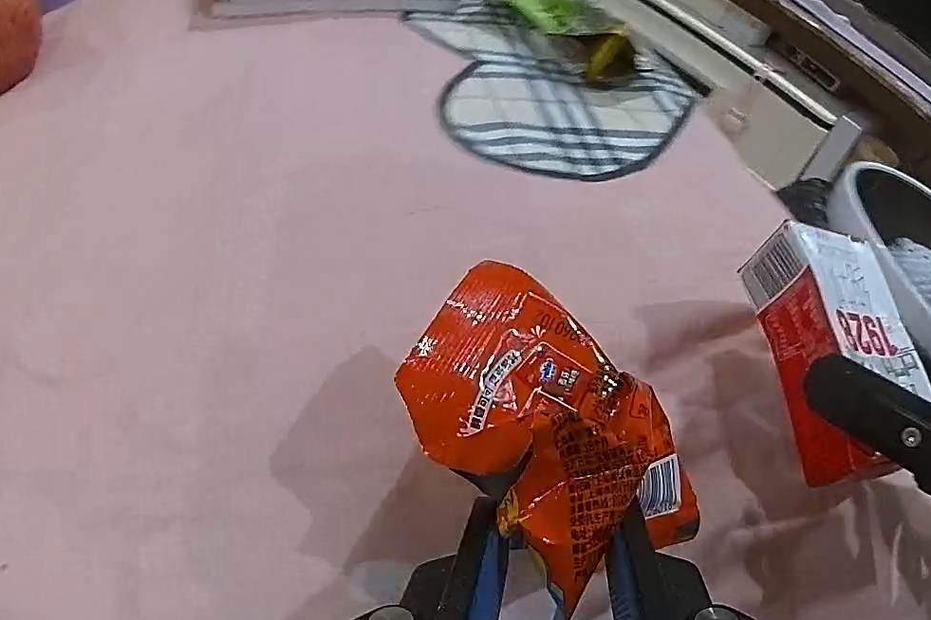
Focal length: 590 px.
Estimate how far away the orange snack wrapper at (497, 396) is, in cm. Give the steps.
Physical span ≈ 5.7 cm
Edges: (425, 328), (623, 516)
Span in pixels = √((623 − 425)² + (516 − 328)²) = 273 px
Depth = focal length × physical span ÷ span in pixels = 590 × 5.7 ÷ 273 = 12.3 cm
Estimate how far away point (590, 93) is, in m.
0.300
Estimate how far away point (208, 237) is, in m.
0.173
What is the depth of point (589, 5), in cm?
30.2
